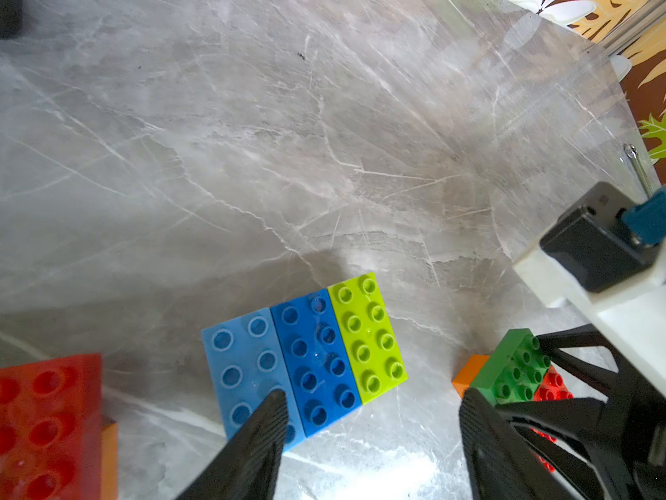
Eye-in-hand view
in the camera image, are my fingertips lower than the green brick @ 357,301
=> yes
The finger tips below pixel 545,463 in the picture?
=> no
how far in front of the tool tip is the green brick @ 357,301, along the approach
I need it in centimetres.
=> 7.2
